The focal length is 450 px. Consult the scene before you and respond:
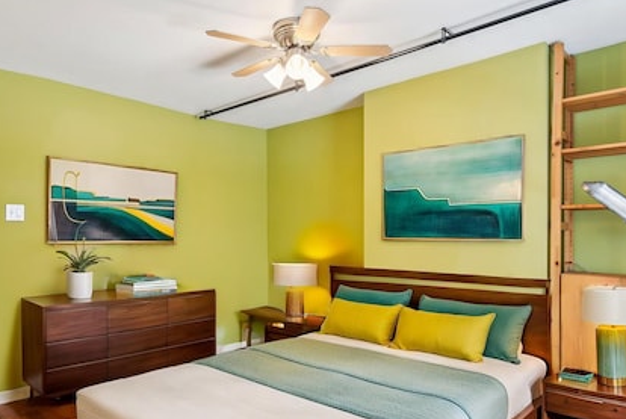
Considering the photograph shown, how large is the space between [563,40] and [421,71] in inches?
35.4

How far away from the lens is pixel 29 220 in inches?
133

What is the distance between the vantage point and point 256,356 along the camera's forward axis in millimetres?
2715

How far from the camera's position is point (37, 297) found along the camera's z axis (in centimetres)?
338

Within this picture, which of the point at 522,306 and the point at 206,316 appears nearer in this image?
the point at 522,306

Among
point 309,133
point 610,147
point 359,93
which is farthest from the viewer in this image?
point 309,133

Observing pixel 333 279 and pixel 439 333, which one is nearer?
pixel 439 333

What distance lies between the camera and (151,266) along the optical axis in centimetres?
418

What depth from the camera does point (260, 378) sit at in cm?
230

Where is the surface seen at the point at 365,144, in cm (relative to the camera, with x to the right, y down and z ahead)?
(43, -55, 390)

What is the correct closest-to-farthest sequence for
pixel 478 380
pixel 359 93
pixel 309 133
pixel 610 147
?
pixel 478 380 < pixel 610 147 < pixel 359 93 < pixel 309 133

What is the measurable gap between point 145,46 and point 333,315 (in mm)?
2296

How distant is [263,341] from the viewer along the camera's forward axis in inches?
185

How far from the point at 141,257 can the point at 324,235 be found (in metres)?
1.81

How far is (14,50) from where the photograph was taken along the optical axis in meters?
2.95

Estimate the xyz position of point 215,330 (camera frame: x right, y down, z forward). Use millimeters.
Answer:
(-948, 1168, 4167)

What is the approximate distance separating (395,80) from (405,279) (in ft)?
5.15

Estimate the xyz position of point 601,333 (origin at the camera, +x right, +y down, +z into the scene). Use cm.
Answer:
(164, 72, 265)

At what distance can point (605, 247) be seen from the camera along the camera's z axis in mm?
2977

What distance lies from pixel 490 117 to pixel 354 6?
4.33 feet

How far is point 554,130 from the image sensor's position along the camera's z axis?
2962 mm

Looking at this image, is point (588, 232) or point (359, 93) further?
point (359, 93)

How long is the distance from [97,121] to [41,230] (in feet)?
3.45
